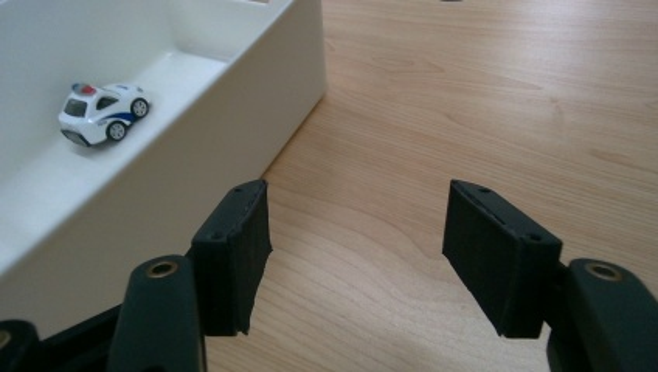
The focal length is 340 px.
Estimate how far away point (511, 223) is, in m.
0.07
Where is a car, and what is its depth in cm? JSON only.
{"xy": [101, 113], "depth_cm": 24.7}
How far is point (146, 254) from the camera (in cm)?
14.9
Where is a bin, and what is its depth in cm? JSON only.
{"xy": [232, 115], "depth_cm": 16.5}
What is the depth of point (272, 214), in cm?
21.2
